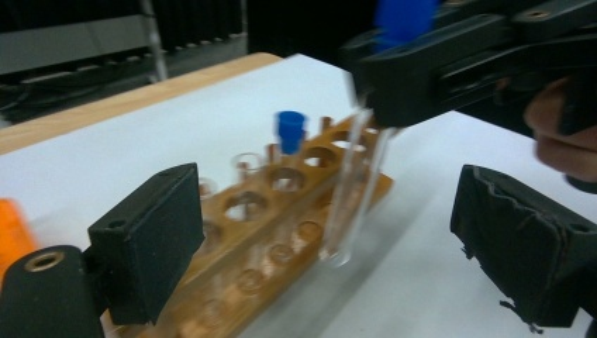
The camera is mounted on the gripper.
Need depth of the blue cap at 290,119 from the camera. about 161 mm
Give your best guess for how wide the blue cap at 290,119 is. about 13 mm
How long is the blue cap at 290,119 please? about 23 mm
